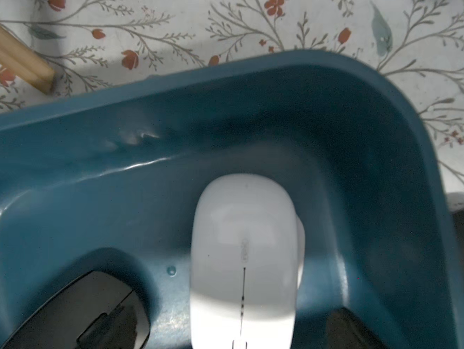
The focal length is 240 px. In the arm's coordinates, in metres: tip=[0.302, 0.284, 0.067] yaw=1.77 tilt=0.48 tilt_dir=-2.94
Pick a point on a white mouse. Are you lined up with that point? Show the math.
White mouse: pixel (247, 248)
Spot straight below the gripper: (235, 294)
Error right in the picture ≈ 0.006 m
Error up in the picture ≈ 0.021 m
Picture right, in the arm's axes = (cos(yaw), sin(yaw)) = (cos(1.77), sin(1.77)) = (-0.198, 0.980)
Picture up, in the arm's axes = (-sin(yaw), cos(yaw)) = (-0.980, -0.198)
Move = error right × picture right + error up × picture up = 0.006 × (-0.198, 0.980) + 0.021 × (-0.980, -0.198) = (-0.022, 0.002) m
New position = tip + move = (0.302, 0.284) + (-0.022, 0.002) = (0.280, 0.286) m
Length of the move = √((-0.022)² + 0.002²) = 0.022 m
Lined up (within 0.02 m)? 0.022 ≥ 0.02, so no
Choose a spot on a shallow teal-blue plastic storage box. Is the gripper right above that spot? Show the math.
Shallow teal-blue plastic storage box: pixel (48, 192)
Spot straight below the gripper: (235, 294)
Error right in the picture ≈ -0.116 m
Error up in the picture ≈ 0.046 m
Picture right, in the arm's axes = (cos(yaw), sin(yaw)) = (cos(1.77), sin(1.77)) = (-0.198, 0.980)
Picture up, in the arm's axes = (-sin(yaw), cos(yaw)) = (-0.980, -0.198)
Move = error right × picture right + error up × picture up = -0.116 × (-0.198, 0.980) + 0.046 × (-0.980, -0.198) = (-0.022, -0.123) m
New position = tip + move = (0.302, 0.284) + (-0.022, -0.123) = (0.280, 0.161) m
Length of the move = √((-0.022)² + (-0.123)²) = 0.125 m
Lined up (within 0.02 m)? 0.125 ≥ 0.02, so no
